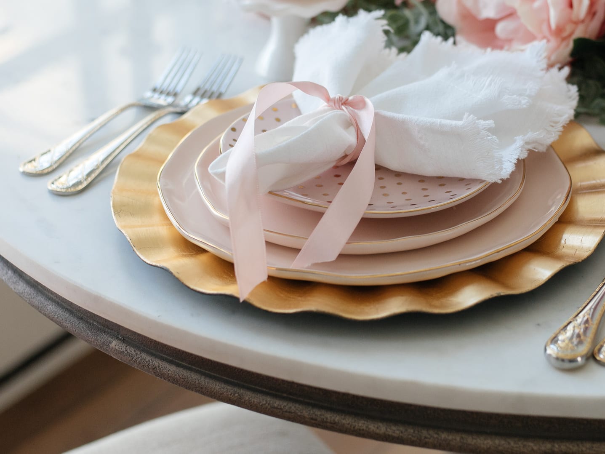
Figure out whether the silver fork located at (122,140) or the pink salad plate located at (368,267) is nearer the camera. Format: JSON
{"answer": "pink salad plate"}
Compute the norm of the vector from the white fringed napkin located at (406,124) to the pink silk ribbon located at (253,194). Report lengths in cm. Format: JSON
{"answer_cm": 11.1}
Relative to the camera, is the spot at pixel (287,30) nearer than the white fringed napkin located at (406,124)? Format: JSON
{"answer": false}
